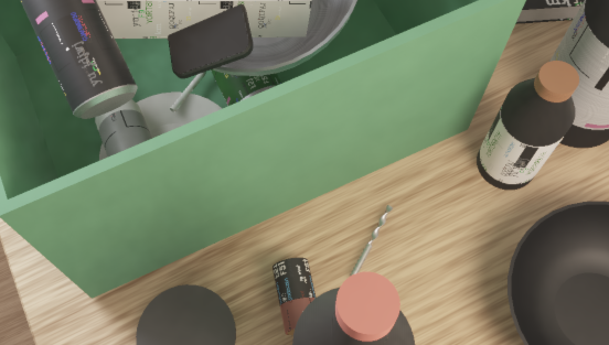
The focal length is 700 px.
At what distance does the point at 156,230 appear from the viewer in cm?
57.8

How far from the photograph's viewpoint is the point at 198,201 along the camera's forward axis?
56.5cm

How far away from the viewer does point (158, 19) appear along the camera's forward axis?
0.572m

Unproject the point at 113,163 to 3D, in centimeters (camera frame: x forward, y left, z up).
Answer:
(45.8, 12.7, 0.6)

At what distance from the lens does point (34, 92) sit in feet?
2.396

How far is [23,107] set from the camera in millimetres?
660

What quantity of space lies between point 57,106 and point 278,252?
283mm

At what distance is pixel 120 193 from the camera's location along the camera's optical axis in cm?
49.3

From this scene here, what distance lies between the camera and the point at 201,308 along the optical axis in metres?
0.637

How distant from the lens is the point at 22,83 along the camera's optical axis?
0.717 m

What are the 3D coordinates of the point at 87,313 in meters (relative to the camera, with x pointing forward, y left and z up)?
(0.639, 0.199, -0.130)
